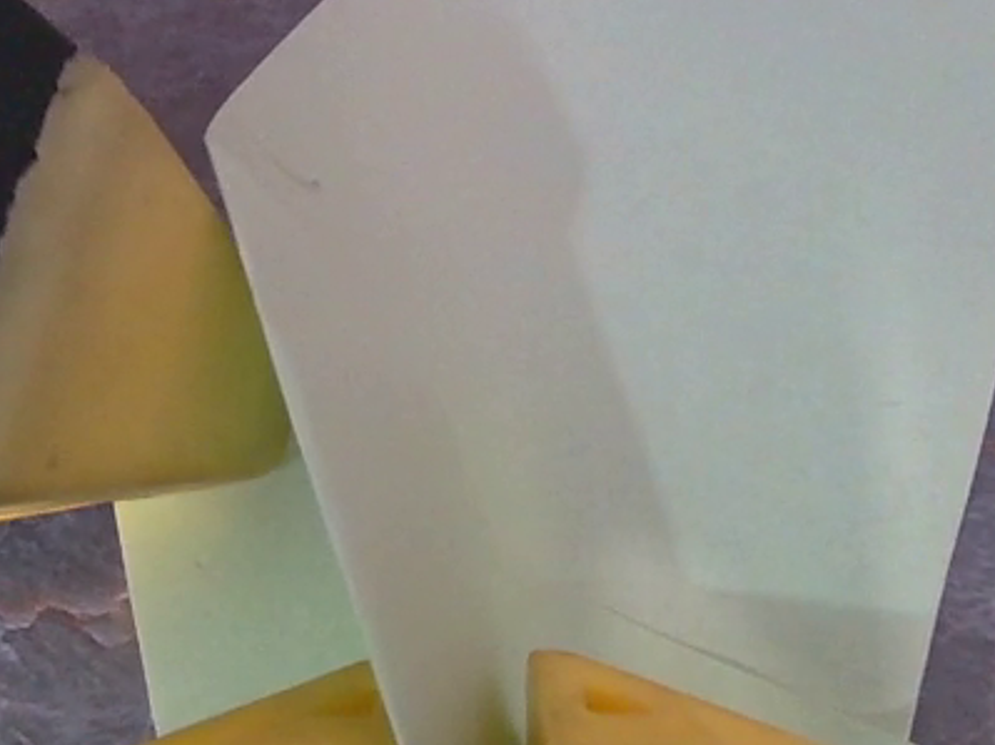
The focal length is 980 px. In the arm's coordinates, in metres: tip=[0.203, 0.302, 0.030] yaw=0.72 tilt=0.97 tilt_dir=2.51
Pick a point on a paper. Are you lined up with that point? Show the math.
Paper: at (769, 240)
Where the gripper would land if it went straight down: (482, 699)
Error right in the image ~ 0.033 m
Error up in the image ~ 0.054 m
Image right, in the arm's axes = (cos(yaw), sin(yaw)) = (cos(0.72), sin(0.72)) = (0.752, 0.659)
Image up, in the arm's axes = (-sin(yaw), cos(yaw)) = (-0.659, 0.752)
Move = error right * image right + error up * image up = 0.033 * (0.752, 0.659) + 0.054 * (-0.659, 0.752) = (-0.011, 0.062) m
Target = tip + move = (0.203, 0.302) + (-0.011, 0.062) = (0.192, 0.364) m
Distance to move = sqrt((-0.011)**2 + 0.062**2) = 0.063 m
Lined up (within 0.02 m)? 0.063 >= 0.02, so no
